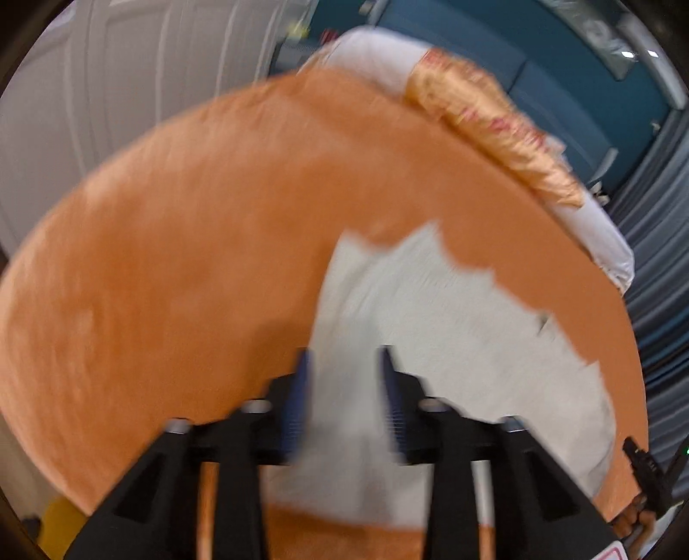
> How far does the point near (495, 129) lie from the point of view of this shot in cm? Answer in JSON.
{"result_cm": 64.9}
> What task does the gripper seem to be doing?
Handling or folding a cloth
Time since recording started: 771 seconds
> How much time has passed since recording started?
771 seconds
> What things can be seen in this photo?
A bed with an orange cover, a pale cloth, rolled-up patterned bedding, grey curtains and a black gripper.
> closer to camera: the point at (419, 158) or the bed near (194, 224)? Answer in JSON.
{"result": "bed near (194, 224)"}
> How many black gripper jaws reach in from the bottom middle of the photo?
Two
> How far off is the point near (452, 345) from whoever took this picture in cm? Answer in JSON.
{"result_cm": 23.6}
